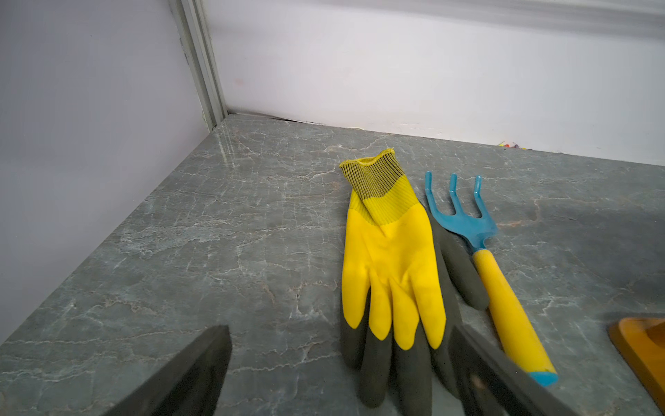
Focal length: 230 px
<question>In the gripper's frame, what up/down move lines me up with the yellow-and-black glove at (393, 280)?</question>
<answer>down: 2.0 in</answer>
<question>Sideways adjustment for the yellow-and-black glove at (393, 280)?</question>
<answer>right: 1.9 in</answer>
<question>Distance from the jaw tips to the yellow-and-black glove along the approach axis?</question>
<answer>approx. 3.3 in</answer>
